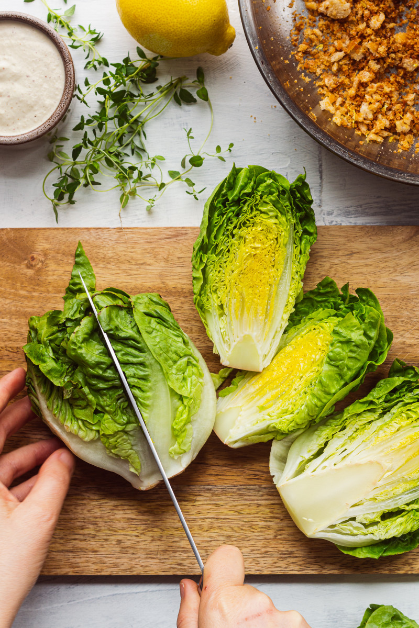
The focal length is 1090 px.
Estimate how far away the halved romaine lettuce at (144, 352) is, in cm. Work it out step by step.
Edge pixels: (29, 318), (209, 436)
Physical size ≈ 14.8 cm
Size in the image = √((209 - 29)² + (436 - 318)²) = 215 px
Distance from the camera = focal length × physical size / size in the image = 1090 × 14.8 / 215 = 75.0 cm
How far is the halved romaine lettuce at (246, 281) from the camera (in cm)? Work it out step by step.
Edge pixels: (273, 170), (220, 361)
Physical size ≈ 13.9 cm
Size in the image = √((273 - 220)² + (361 - 170)²) = 198 px
Distance from the camera = focal length × physical size / size in the image = 1090 × 13.9 / 198 = 76.5 cm
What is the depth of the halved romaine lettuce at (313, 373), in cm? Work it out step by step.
Edge pixels: (374, 294), (228, 445)
Physical size ≈ 14.8 cm
Size in the image = √((374 - 228)² + (445 - 294)²) = 210 px
Distance from the camera = focal length × physical size / size in the image = 1090 × 14.8 / 210 = 76.8 cm
